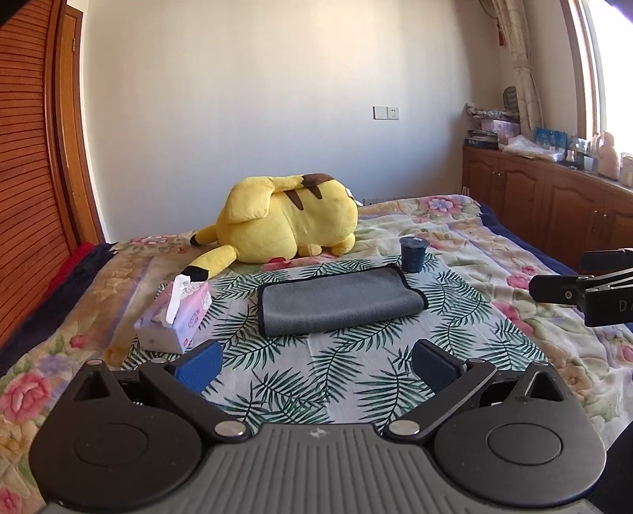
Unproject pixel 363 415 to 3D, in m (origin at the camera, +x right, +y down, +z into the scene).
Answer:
(0.052, 0.168, 0.320)

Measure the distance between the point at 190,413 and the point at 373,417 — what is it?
11.84 inches

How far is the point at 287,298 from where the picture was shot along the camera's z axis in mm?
551

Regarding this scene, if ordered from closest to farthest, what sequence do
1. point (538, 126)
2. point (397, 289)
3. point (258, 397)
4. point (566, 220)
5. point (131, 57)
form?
point (258, 397)
point (397, 289)
point (566, 220)
point (131, 57)
point (538, 126)

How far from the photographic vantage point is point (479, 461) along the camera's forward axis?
0.045 m

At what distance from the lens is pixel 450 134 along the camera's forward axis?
1.675 metres

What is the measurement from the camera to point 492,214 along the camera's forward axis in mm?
1010

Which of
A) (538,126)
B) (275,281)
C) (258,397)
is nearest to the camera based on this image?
(258,397)

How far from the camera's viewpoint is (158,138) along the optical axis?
1419 mm

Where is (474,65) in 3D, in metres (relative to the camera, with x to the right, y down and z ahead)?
(1.075, -1.452, 1.448)

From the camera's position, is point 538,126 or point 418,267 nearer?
point 418,267

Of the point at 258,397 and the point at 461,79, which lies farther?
the point at 461,79

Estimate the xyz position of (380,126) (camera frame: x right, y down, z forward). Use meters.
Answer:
(0.374, -0.900, 1.612)

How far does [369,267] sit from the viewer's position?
0.671m

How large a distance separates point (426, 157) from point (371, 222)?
108.3 centimetres

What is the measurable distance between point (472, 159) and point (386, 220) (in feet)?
3.885

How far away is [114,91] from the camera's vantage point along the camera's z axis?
1197 mm

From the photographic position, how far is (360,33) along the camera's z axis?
1.312 meters

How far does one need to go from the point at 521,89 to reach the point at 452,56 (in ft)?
1.685

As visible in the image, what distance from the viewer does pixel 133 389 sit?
0.082m

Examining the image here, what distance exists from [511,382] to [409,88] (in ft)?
6.337

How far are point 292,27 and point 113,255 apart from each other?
4.996 feet

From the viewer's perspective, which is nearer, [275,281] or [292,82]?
[275,281]
